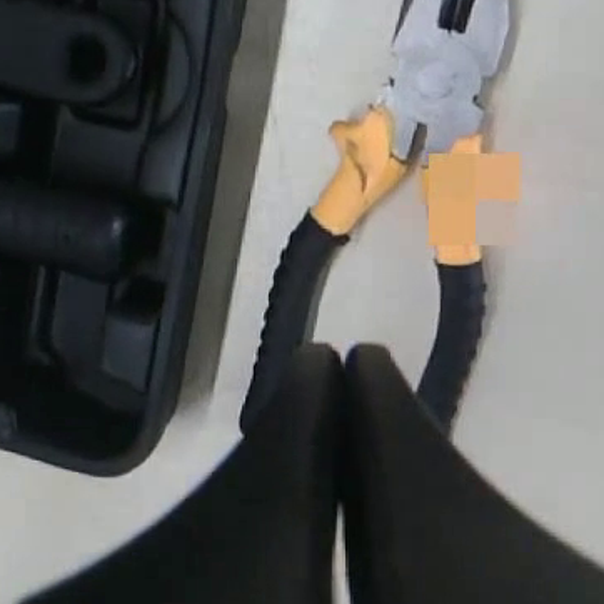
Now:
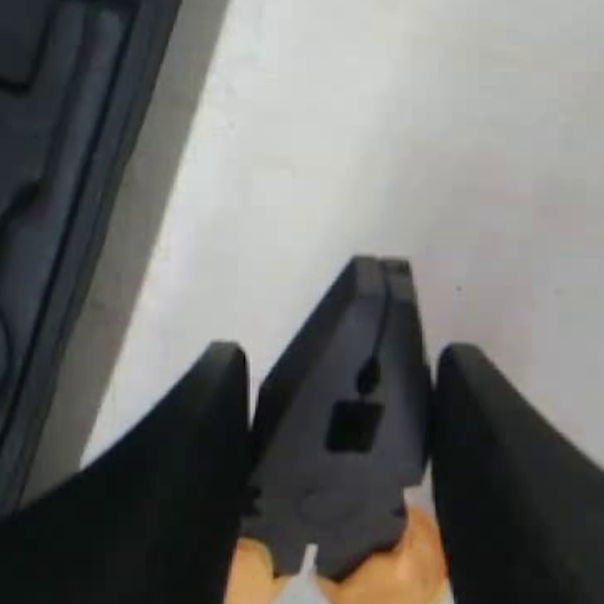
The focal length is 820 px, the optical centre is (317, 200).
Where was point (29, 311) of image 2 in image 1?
[201, 20]
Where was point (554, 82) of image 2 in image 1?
out of view
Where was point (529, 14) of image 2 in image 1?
out of view
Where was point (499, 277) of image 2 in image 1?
out of view
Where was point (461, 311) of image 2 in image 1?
out of view
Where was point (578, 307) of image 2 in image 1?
out of view
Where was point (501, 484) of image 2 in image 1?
on the gripper
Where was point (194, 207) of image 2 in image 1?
out of view
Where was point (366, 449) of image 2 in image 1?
on the gripper
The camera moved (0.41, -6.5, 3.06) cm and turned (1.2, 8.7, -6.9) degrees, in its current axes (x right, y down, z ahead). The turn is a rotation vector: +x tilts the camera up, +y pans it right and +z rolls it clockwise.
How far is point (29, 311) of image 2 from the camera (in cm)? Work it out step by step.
Same point in image 1: (201, 20)
Lens distortion: small
With the camera's turn undone = (201, 20) rotated by (-1.2, -8.7, 6.9) degrees = (94, 12)
Shift in y = 12 − 311 = -299 px
Pixels from centre = 12 − 200 = -188 px
Depth = (focal length × move down − pixels from centre × move ahead) / shift = (820 × (-6.5) − (-188) × 3.06) / (-299) = (-5330 − (-575.28)) / (-299) = -4754.72 / (-299) = 15.9 cm
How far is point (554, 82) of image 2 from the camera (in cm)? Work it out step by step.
Same point in image 1: out of view, so can't triangulate
Estimated depth ≈ 17.7 cm
